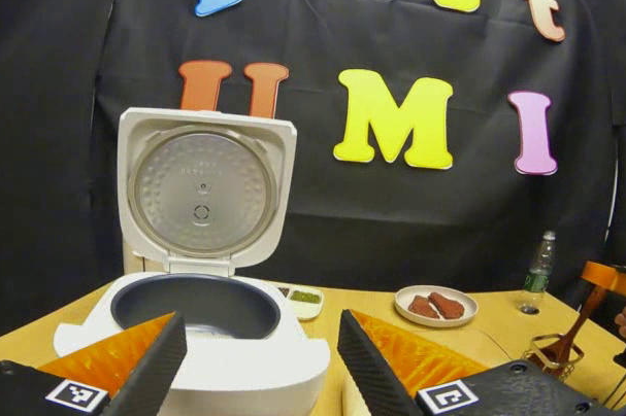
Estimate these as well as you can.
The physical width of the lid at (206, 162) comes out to 223 mm.
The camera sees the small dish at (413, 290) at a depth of 693 mm.
